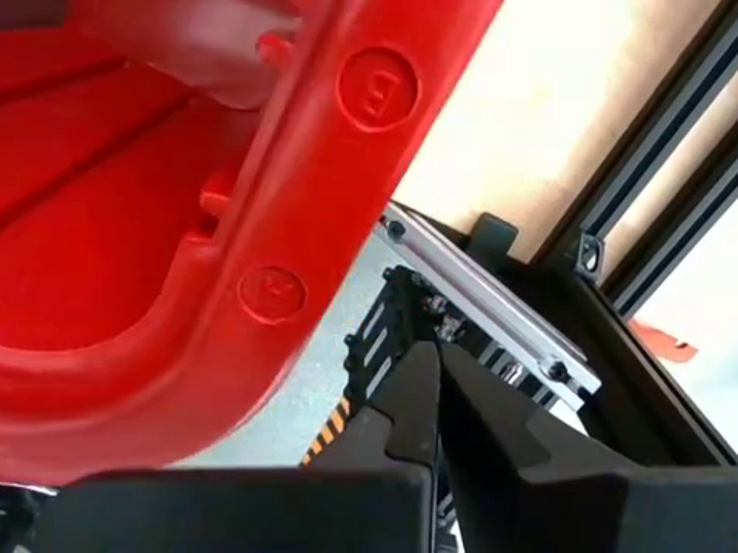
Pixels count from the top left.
From the lens, pixel 615,198 is about 27.6 cm away.
Pixel 591,429 appears at a camera distance of 21.1 cm.
Depth-wise, of pixel 737,112 and pixel 718,401, the nearer is pixel 737,112.
